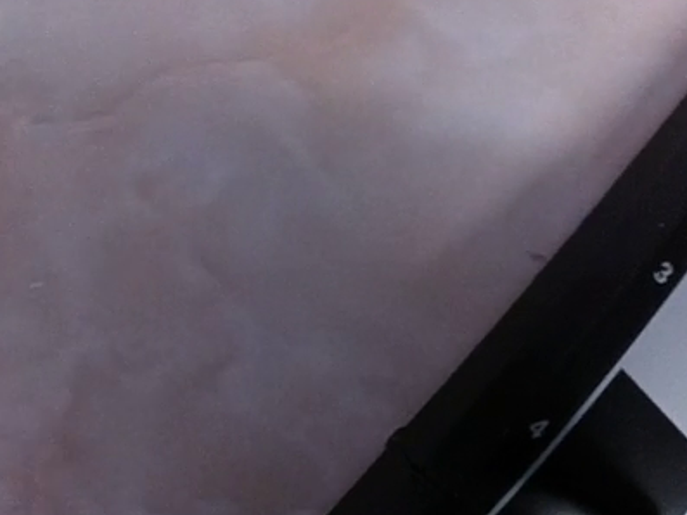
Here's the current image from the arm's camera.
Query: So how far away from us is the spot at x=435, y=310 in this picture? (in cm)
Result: about 9.9 centimetres
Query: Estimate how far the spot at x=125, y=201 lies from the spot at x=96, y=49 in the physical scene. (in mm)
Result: about 26 millimetres
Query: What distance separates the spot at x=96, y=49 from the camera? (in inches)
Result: about 3.6 inches
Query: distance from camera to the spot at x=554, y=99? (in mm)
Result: about 100 millimetres
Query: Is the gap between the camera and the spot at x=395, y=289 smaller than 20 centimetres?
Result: yes
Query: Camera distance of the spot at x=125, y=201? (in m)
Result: about 0.093 metres
